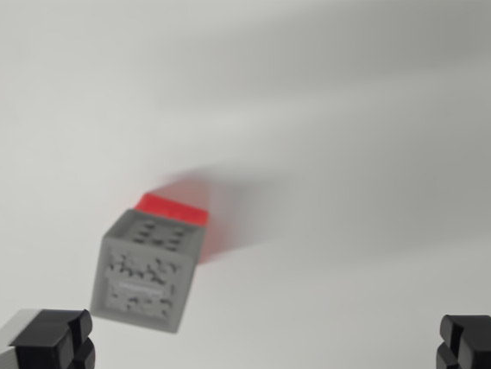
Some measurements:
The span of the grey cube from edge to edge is 5.5 cm.
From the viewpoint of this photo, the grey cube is 26.1 cm away.
